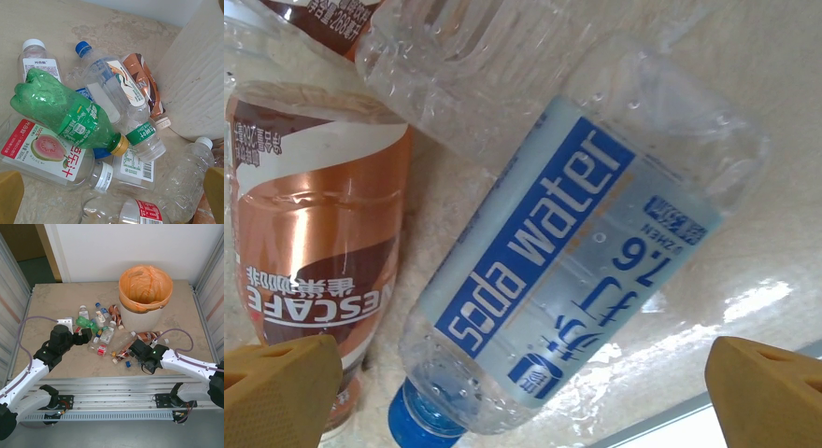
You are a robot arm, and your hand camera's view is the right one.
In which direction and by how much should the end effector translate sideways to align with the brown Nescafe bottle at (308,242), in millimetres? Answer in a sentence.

Seen from the wrist camera, the brown Nescafe bottle at (308,242) is offset from the fingertips by 71 millimetres to the left.

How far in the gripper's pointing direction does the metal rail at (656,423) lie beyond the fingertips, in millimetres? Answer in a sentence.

Projected onto the approach axis, the distance from the fingertips to the metal rail at (656,423) comes to 28 millimetres.

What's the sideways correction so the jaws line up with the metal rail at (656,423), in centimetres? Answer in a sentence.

The lateral offset of the metal rail at (656,423) from the gripper fingertips is 5.4 centimetres to the right.

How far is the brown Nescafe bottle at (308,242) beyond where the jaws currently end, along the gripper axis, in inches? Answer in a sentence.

The forward distance from the fingertips along the approach axis to the brown Nescafe bottle at (308,242) is 1.4 inches.

